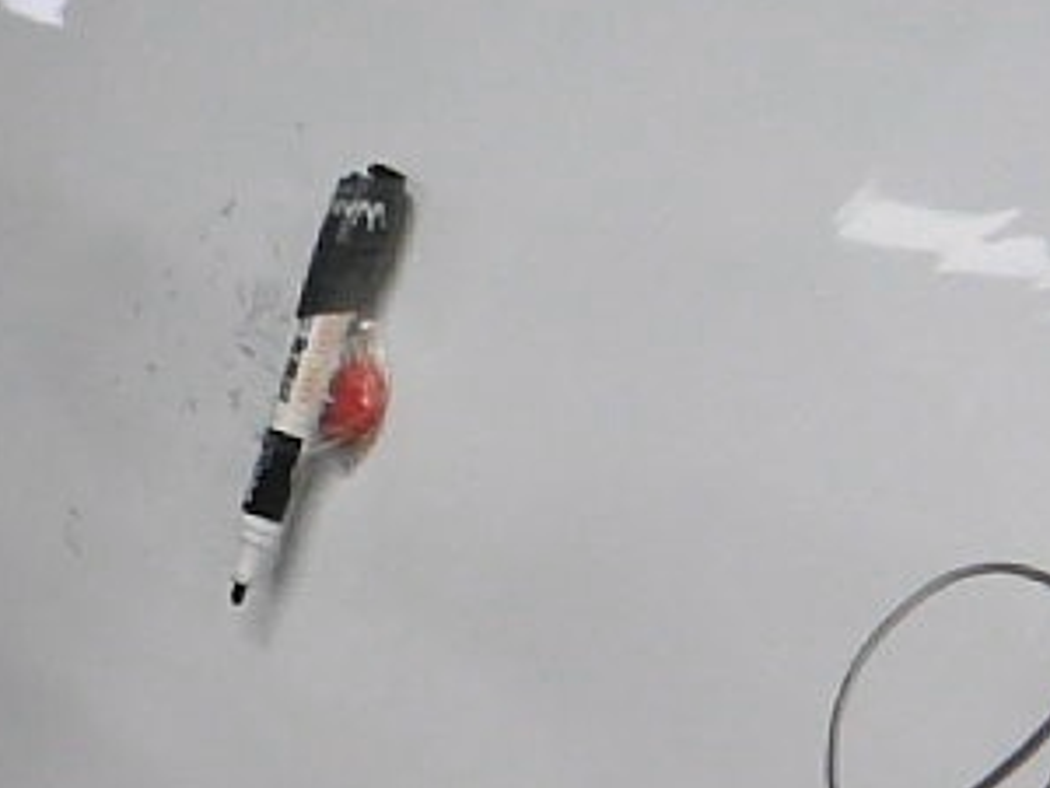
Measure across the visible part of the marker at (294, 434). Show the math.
Actual span ≈ 14.7 cm
Opposite edges: (237, 605), (384, 167)
Span in pixels = √((384 − 237)² + (605 − 167)²) = 462 px
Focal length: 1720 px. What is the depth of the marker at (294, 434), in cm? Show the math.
Distance = focal length × actual span ÷ span in pixels = 1720 × 14.7 ÷ 462 = 54.7 cm
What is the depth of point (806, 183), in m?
0.424
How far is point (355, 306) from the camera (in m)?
0.527
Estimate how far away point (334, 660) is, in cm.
55.4
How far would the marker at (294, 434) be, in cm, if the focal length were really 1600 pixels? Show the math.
Distance = focal length × actual span ÷ span in pixels = 1600 × 14.7 ÷ 462 = 50.9 cm
